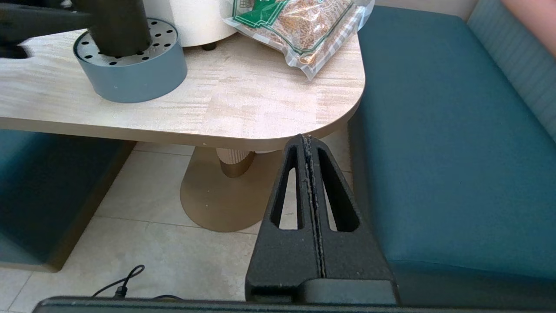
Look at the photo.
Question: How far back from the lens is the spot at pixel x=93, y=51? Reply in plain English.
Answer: Judging by eye, the spot at pixel x=93, y=51 is 31.8 cm from the camera.

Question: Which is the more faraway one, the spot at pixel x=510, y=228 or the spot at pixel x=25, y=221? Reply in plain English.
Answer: For the spot at pixel x=510, y=228 versus the spot at pixel x=25, y=221, the deeper object is the spot at pixel x=25, y=221.

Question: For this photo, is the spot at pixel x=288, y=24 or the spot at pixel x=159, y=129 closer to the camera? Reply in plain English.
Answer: Looking at the spot at pixel x=288, y=24 and the spot at pixel x=159, y=129, what sits nearer the lens is the spot at pixel x=159, y=129.

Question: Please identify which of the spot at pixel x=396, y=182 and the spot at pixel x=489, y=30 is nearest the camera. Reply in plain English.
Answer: Between the spot at pixel x=489, y=30 and the spot at pixel x=396, y=182, the nearer to the camera turns out to be the spot at pixel x=396, y=182.

